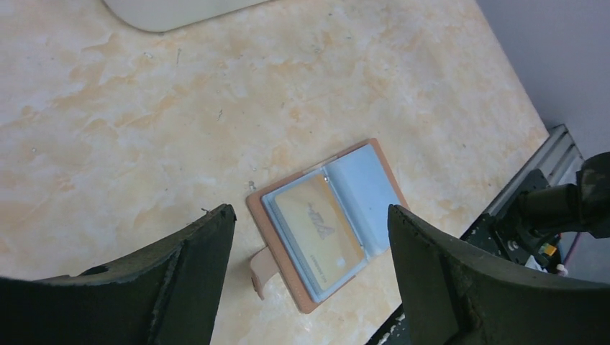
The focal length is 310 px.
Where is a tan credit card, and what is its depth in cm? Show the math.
Location: (308, 205)
Edge pixels: (297, 184), (344, 275)
Span in pixels = √((344 − 297)² + (275 − 184)²) = 102 px
Actual span ≈ 8.6 cm
Depth = focal length × actual span / span in pixels = 310 × 8.6 / 102 = 26.1 cm
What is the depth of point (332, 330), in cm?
25.3
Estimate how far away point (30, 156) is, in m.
0.185
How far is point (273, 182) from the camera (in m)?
0.263
